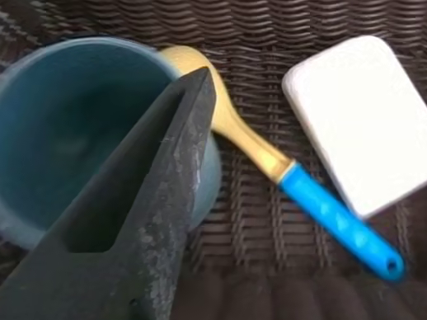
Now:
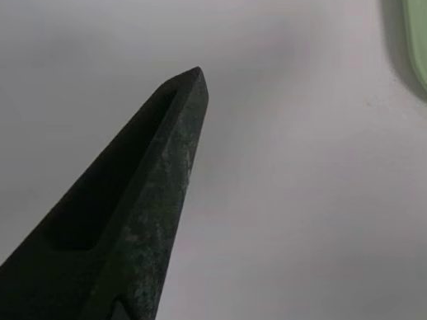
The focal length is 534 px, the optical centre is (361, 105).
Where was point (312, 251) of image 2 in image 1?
out of view
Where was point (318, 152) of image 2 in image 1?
out of view
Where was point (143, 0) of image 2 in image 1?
out of view
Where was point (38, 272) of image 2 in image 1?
on the gripper
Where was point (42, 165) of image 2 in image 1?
out of view
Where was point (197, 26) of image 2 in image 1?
out of view
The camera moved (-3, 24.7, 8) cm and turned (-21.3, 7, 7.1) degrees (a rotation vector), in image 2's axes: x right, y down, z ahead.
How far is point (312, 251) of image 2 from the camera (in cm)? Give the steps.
In image 1: out of view, so can't triangulate
Depth ≈ 22.3 cm
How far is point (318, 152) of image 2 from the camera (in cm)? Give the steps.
In image 1: out of view, so can't triangulate
Depth ≈ 22.3 cm
